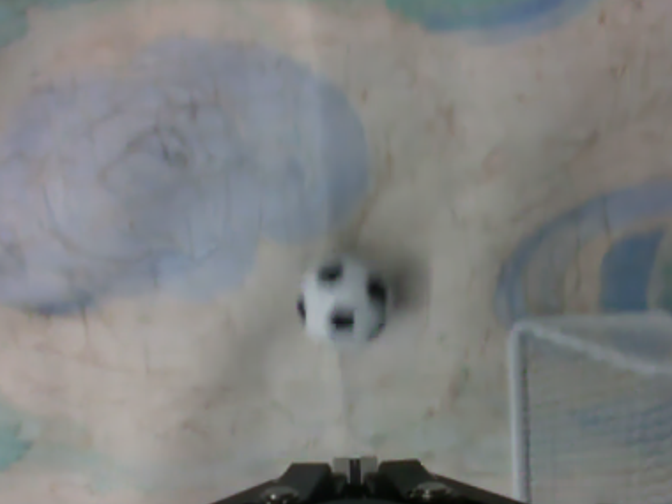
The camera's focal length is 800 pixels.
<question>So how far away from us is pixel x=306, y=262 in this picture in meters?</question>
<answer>0.308</answer>
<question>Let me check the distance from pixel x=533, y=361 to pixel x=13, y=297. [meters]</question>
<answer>0.204</answer>
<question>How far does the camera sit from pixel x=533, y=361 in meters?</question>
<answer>0.308</answer>
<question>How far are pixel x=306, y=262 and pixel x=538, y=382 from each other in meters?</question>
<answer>0.102</answer>
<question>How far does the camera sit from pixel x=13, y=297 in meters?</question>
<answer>0.318</answer>
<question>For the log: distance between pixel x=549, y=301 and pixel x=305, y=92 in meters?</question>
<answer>0.122</answer>
